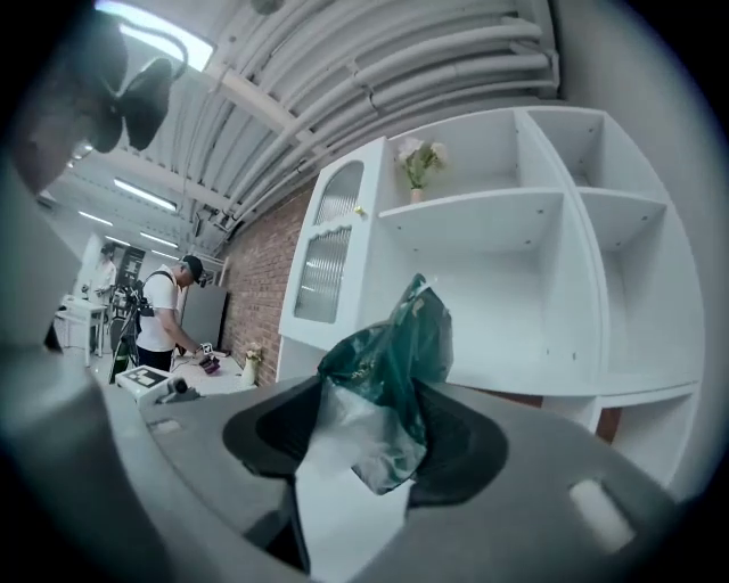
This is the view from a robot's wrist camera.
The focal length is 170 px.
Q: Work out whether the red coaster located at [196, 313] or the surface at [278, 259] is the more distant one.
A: I don't see any red coaster in this image.
